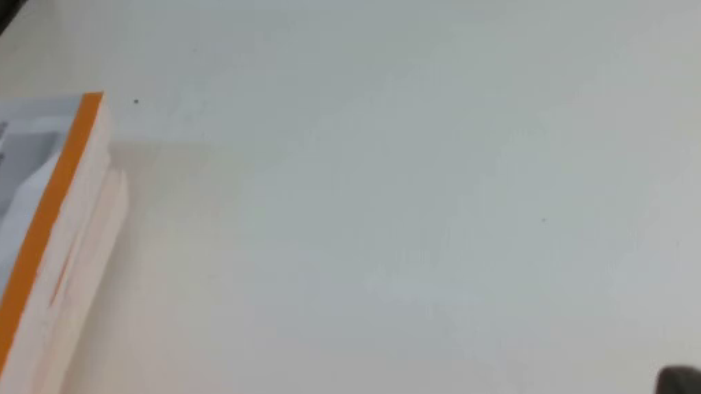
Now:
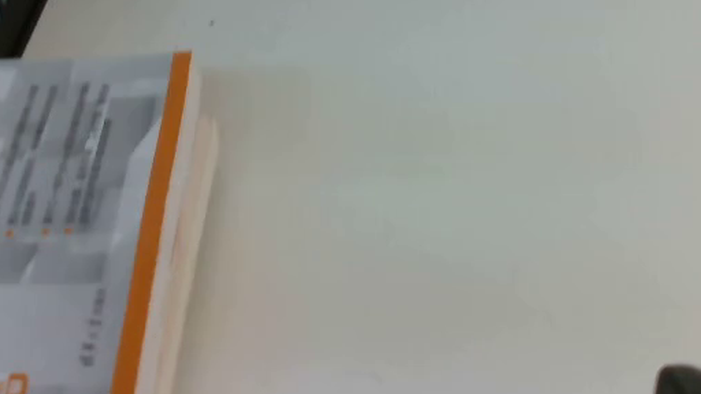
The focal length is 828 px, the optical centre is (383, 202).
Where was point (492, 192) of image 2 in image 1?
[426, 257]
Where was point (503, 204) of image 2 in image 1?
[437, 268]
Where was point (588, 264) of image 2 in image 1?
[530, 327]
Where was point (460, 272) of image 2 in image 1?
[390, 335]
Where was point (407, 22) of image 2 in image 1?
[340, 105]
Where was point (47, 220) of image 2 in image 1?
out of view
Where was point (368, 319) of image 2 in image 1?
[284, 384]
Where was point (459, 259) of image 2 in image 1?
[389, 322]
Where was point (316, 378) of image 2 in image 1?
out of view
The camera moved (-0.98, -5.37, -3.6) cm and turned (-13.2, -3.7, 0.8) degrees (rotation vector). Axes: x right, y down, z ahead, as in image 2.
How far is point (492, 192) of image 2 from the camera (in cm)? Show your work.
Match in image 1: (426, 257)
Lens distortion: small
Corrected for the turn = (426, 257) rotated by (13.2, 3.7, -0.8) degrees = (480, 64)
Parallax in y = 64 − 192 = -128 px
Pixels from centre = 64 − 202 = -138 px
Depth = (focal length × move down − pixels from centre × move ahead) / parallax = (828 × (-5.37) − (-138) × (-3.6)) / (-128) = (-4446.36 − 496.8) / (-128) = -4943.16 / (-128) = 38.6 cm
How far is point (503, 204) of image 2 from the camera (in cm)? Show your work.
Match in image 1: (437, 268)
Lens distortion: small
Corrected for the turn = (437, 268) rotated by (13.2, 3.7, -0.8) degrees = (492, 75)
Parallax in y = 75 − 204 = -129 px
Pixels from centre = 75 − 202 = -127 px
Depth = (focal length × move down − pixels from centre × move ahead) / parallax = (828 × (-5.37) − (-127) × (-3.6)) / (-129) = (-4446.36 − 457.2) / (-129) = -4903.56 / (-129) = 38.0 cm
